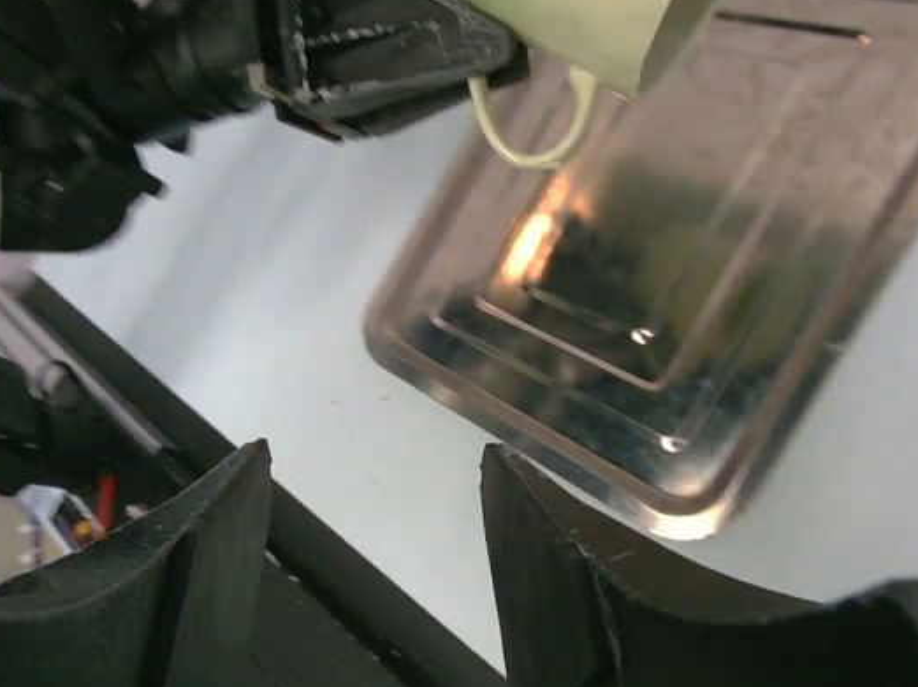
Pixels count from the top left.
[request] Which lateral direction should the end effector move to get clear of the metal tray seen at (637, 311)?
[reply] left
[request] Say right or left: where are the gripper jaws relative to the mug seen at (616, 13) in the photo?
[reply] left
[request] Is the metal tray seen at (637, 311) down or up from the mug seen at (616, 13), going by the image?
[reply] down
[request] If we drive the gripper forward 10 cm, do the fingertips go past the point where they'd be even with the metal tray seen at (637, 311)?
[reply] no
